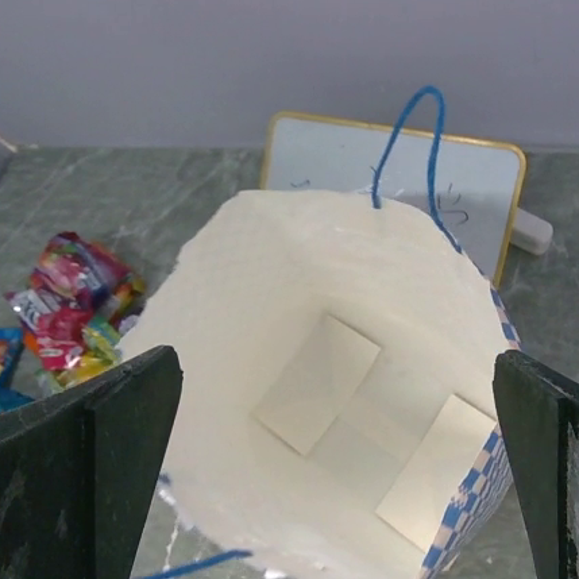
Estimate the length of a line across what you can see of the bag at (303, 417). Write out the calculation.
True span ≈ 24.3 cm
Edge pixels: (198, 527), (461, 254)
Span in pixels = sqrt((461 - 198)^2 + (527 - 254)^2) = 379 px
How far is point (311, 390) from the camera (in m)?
0.62
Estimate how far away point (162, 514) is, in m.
0.60
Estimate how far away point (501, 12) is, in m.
0.53
